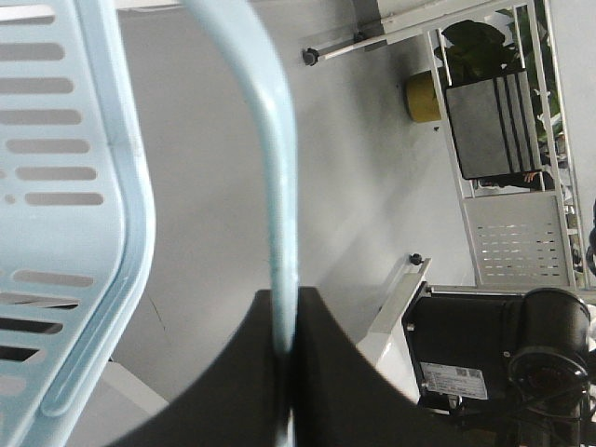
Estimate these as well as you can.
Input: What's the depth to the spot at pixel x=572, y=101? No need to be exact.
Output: Estimated at 167 cm.
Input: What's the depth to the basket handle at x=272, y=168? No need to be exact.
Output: Estimated at 9 cm.
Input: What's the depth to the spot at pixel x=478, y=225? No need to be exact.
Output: Estimated at 206 cm.
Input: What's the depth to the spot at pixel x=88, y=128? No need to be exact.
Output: Estimated at 25 cm.
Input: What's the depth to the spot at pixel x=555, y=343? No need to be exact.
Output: Estimated at 41 cm.
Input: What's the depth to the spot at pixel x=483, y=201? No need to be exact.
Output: Estimated at 200 cm.
